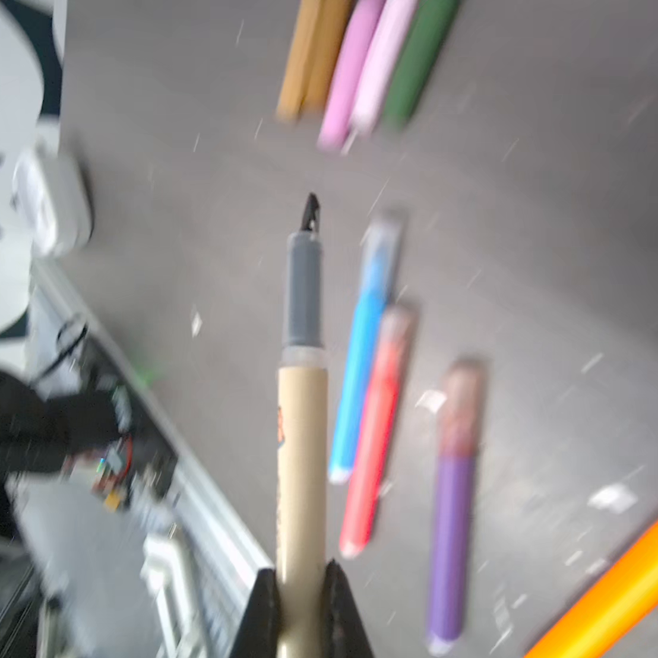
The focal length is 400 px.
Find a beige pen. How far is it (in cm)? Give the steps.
Position in the image: (302, 377)
Opposite edges: (277, 453), (327, 453)
Span in pixels = 327 - 277 = 50 px
True span ~ 1.0 cm
Depth = focal length * true span / span in pixels = 400 * 1.0 / 50 = 8.0 cm
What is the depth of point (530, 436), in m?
0.172
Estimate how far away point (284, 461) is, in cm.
8.2
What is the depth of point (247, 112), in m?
0.259
